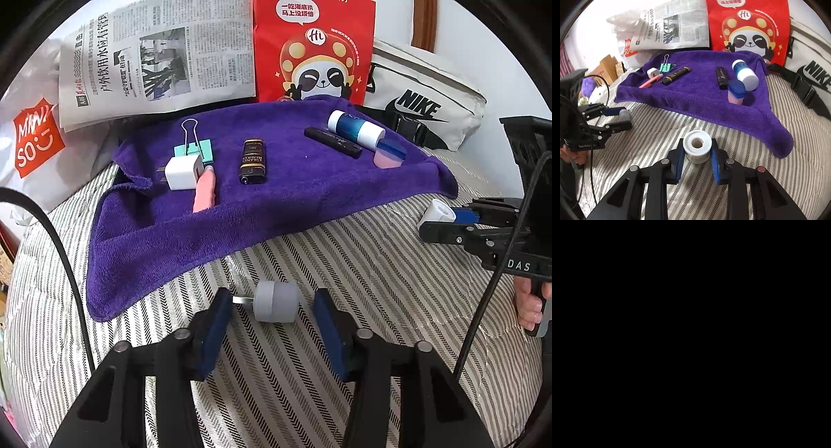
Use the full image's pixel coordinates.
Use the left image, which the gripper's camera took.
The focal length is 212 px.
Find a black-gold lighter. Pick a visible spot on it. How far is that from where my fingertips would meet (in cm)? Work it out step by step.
Where the fingertips would meet: at (271, 294), depth: about 13.1 cm
Black-gold lighter: at (252, 161), depth: about 19.2 cm
Ahead = object depth - fingertip depth = 19.2 - 13.1 = 6.1 cm
Right of the fingertips: about -1.8 cm
Down from the fingertips: about -10.9 cm
Distance = sqrt(ahead^2 + right^2 + down^2) = sqrt(6.1^2 + (-1.8)^2 + (-10.9)^2) = 12.6 cm
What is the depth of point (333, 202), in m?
0.147
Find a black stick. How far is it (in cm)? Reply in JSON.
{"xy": [333, 142], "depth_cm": 23.0}
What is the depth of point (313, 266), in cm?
13.9
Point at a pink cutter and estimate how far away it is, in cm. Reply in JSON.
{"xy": [205, 189], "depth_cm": 16.2}
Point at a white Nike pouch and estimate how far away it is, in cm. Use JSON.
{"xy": [420, 103], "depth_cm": 27.4}
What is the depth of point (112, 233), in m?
0.110
